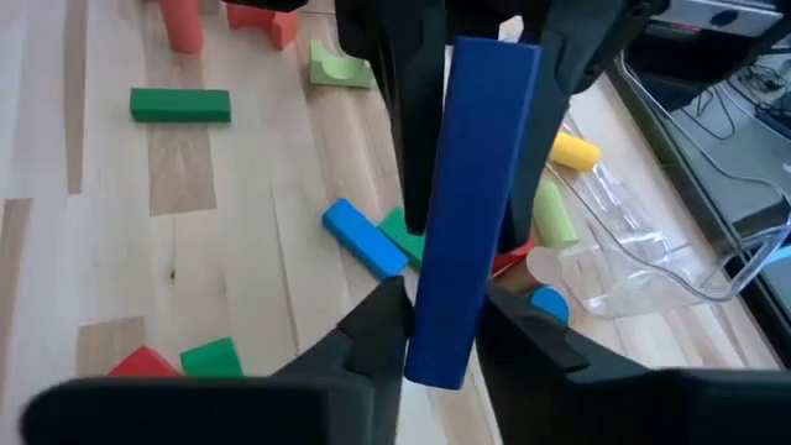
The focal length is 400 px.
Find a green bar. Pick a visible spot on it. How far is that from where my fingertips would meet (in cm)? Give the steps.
Where the fingertips would meet: at (440, 293), depth: about 10.9 cm
Green bar: at (157, 104), depth: about 32.2 cm
Ahead = object depth - fingertip depth = 32.2 - 10.9 = 21.3 cm
Right of the fingertips: about -21.0 cm
Down from the fingertips: about -11.7 cm
Total distance = sqrt(ahead^2 + right^2 + down^2) = sqrt(21.3^2 + (-21.0)^2 + (-11.7)^2) = 32.1 cm
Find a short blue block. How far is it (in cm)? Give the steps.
Pixel: (352, 229)
Opposite edges: (352, 253), (376, 228)
Span in pixels = sqrt((376 - 352)^2 + (253 - 228)^2) = 35 px
Actual span: about 2.8 cm
Distance = focal length * actual span / span in pixels = 400 * 2.8 / 35 = 32.0 cm
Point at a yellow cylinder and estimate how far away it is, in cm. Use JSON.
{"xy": [575, 153], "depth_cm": 40.8}
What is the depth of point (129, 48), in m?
0.355
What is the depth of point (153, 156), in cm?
31.7
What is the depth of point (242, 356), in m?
0.271
